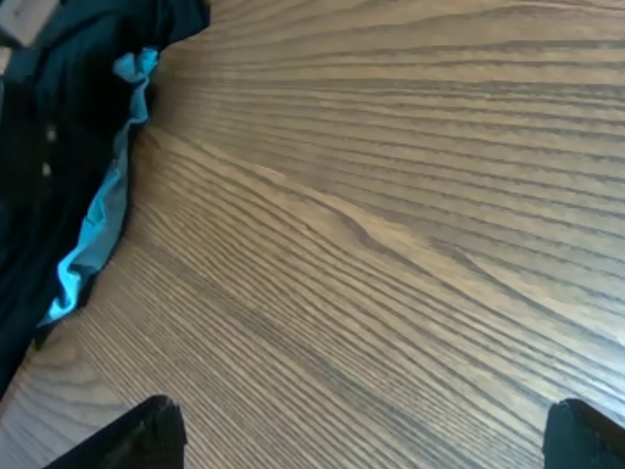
How far do you reckon the spot at (491, 254) is from the black garment at (70, 65)? Tell me briefly.

Approximately 0.339 meters.

Can you estimate how far the spot at (442, 21) is from the spot at (32, 452)? Tell me briefly.

approx 0.375 meters

Which lies at the greater depth: the spot at (491, 254) or the black garment at (70, 65)? Answer in a sentence.

I'd go with the black garment at (70, 65).

